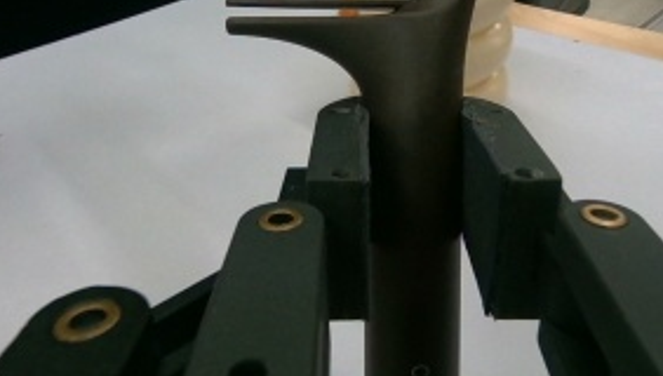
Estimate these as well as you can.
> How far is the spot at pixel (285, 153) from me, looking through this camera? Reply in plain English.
The distance between the lens and the spot at pixel (285, 153) is 32.1cm.
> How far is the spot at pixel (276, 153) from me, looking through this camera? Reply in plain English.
The distance between the lens and the spot at pixel (276, 153) is 32.3cm.
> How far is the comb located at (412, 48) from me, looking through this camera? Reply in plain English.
The distance between the lens and the comb located at (412, 48) is 8.4cm.
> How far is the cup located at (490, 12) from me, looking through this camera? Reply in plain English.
The distance between the lens and the cup located at (490, 12) is 26.4cm.
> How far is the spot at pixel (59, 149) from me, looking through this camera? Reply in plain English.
The distance between the lens and the spot at pixel (59, 149) is 35.6cm.
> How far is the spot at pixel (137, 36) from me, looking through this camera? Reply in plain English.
The distance between the lens and the spot at pixel (137, 36) is 50.5cm.
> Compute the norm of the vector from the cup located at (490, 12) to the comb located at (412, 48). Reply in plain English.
distance from the cup located at (490, 12) to the comb located at (412, 48) is roughly 20.7cm
